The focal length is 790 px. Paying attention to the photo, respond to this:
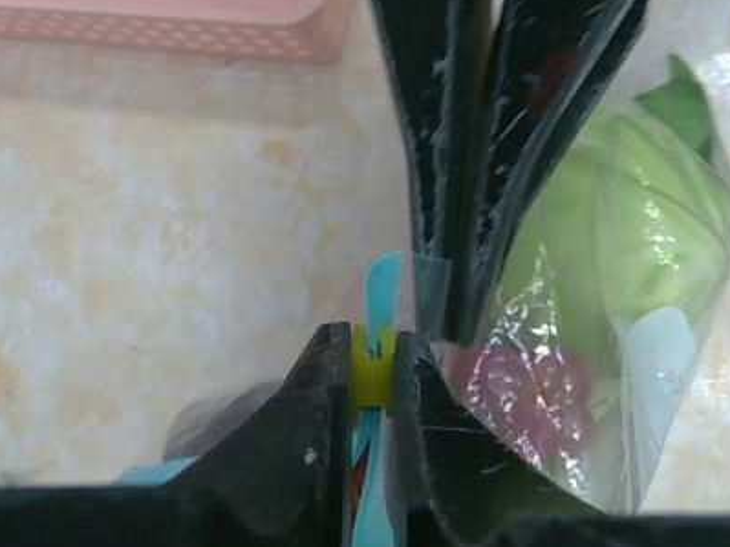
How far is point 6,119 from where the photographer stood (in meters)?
0.458

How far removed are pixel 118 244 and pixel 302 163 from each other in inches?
4.48

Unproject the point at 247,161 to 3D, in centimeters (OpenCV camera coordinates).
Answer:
(-6.3, -6.0, 42.3)

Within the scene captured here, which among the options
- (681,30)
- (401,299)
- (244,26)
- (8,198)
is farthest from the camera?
(8,198)

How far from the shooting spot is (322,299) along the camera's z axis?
1.345 ft

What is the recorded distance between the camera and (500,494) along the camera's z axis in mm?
77

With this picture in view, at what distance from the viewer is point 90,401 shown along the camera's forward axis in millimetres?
436

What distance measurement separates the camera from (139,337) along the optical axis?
43.1cm

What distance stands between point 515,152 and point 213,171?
1.063ft

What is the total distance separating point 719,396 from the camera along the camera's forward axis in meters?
0.366

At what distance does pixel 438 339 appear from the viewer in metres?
0.149

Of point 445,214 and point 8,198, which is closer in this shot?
point 445,214

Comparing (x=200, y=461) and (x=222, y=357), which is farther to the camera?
(x=222, y=357)

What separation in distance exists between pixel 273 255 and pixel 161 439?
0.381 feet

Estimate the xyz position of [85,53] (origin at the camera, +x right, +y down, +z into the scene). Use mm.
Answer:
(-160, -126, 449)

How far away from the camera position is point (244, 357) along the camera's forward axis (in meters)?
0.418

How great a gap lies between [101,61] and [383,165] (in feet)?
0.579
